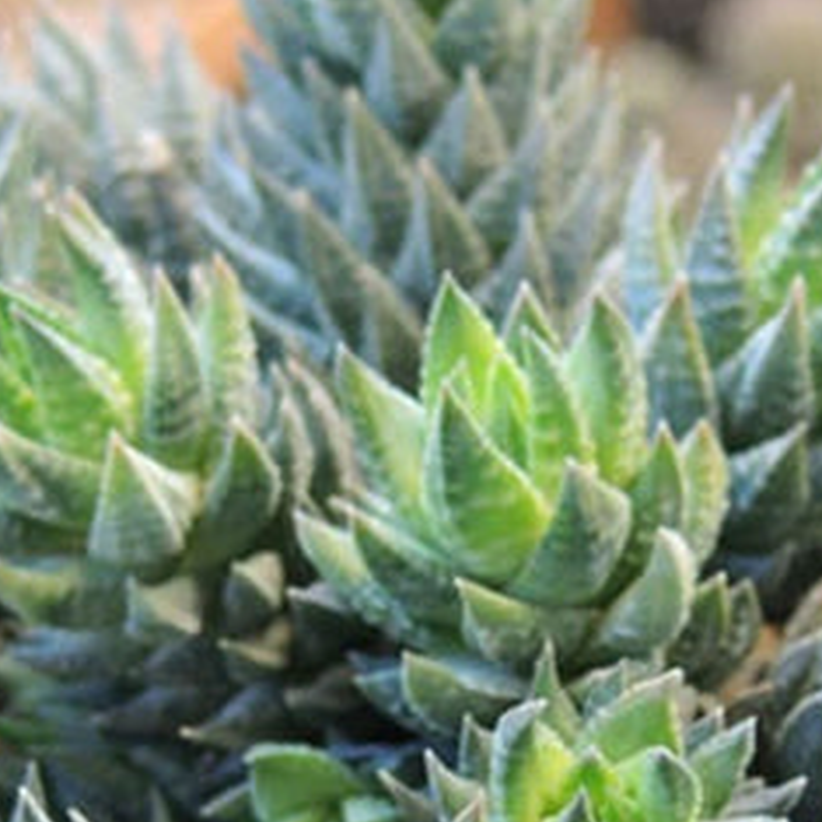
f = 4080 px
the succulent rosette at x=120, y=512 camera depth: 428 mm
